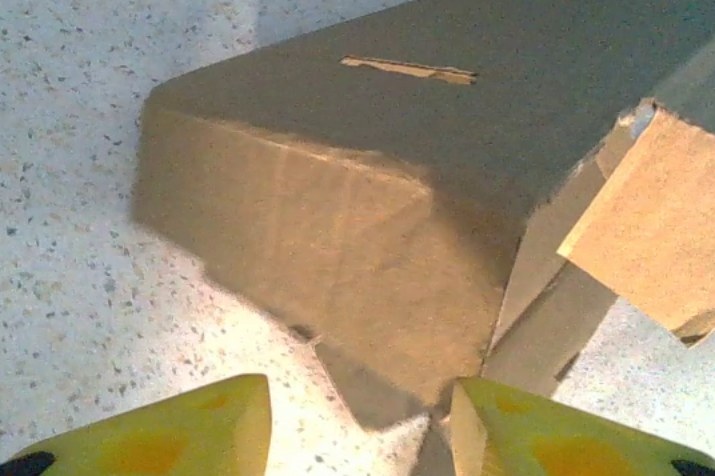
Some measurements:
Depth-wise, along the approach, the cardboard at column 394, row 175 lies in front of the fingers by 5 centimetres.
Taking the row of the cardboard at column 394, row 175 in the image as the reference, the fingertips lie below it.
